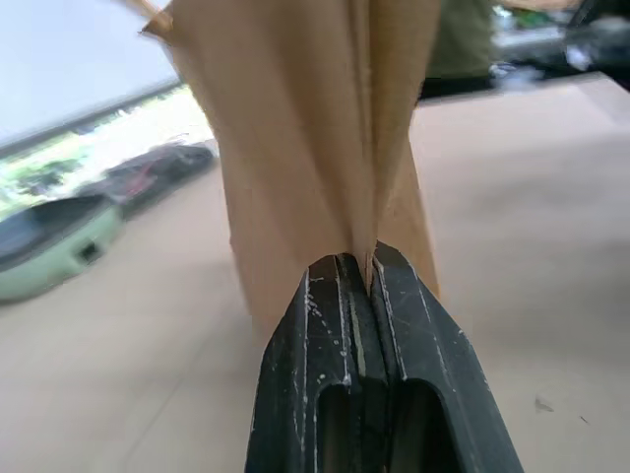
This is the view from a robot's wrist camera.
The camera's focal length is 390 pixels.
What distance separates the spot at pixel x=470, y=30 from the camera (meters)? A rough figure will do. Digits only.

0.87

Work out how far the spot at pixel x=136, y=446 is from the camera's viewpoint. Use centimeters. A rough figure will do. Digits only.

20

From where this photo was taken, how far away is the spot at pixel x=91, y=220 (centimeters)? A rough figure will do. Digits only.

44

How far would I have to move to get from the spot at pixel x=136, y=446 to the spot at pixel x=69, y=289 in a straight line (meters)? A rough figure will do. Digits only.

0.23

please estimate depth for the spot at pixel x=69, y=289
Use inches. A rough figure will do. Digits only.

14

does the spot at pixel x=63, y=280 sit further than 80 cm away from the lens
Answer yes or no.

No.

